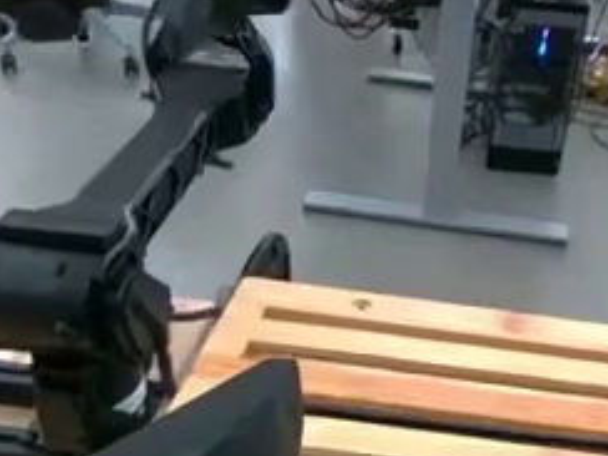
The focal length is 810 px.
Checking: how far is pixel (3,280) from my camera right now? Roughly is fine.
0.43 m
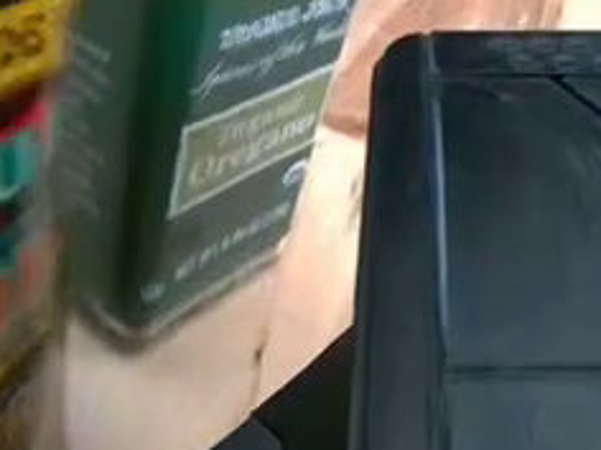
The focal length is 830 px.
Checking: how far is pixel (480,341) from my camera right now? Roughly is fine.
0.06 m
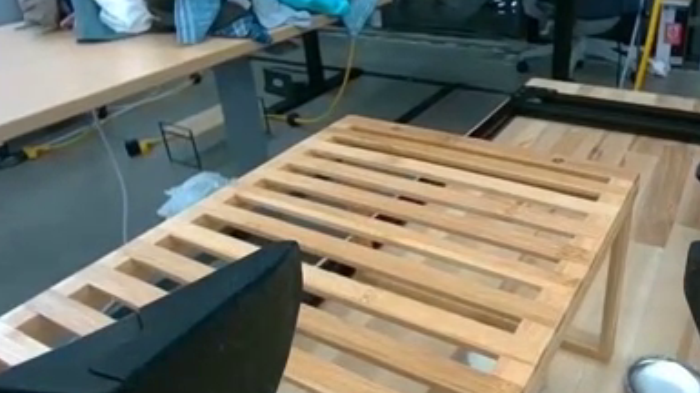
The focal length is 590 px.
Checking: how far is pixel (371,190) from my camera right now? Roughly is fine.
0.43 m
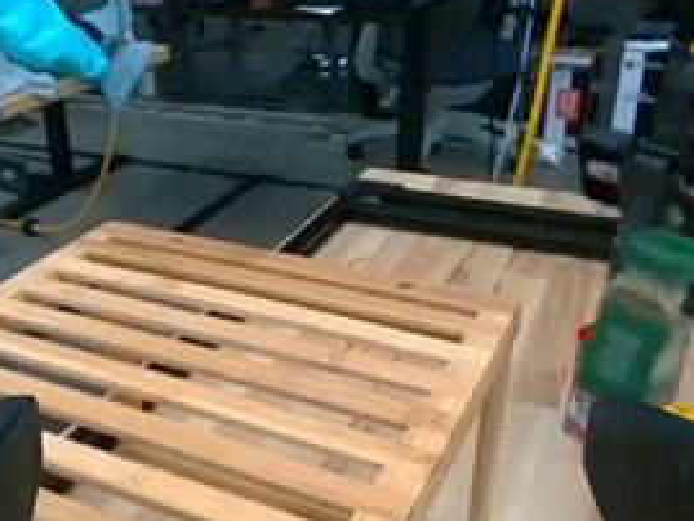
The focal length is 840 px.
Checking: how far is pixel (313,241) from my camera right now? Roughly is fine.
0.87 m
